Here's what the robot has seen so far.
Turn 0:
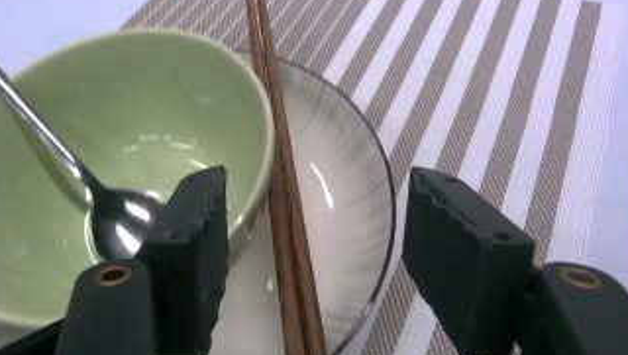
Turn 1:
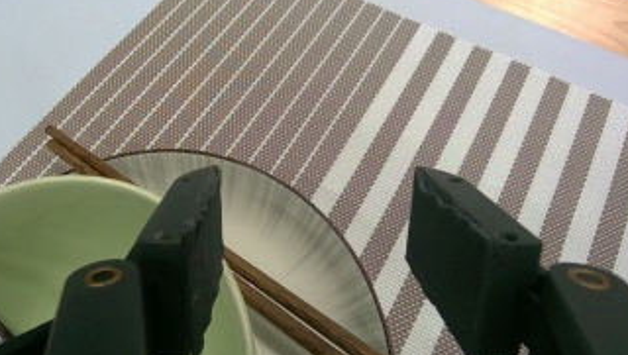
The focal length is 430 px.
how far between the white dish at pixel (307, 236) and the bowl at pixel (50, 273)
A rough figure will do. 103 millimeters.
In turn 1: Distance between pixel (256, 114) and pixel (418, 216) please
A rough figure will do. 159 millimeters.
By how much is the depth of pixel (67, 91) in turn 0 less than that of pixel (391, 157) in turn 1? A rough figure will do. 49 millimeters.
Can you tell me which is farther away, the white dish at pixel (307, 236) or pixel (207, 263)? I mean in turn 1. The white dish at pixel (307, 236).
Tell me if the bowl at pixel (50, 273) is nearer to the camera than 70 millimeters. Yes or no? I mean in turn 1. No.
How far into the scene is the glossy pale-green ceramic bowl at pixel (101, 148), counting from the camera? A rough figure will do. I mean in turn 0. 195 millimeters.
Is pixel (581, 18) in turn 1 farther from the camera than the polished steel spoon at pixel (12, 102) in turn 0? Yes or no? Yes.
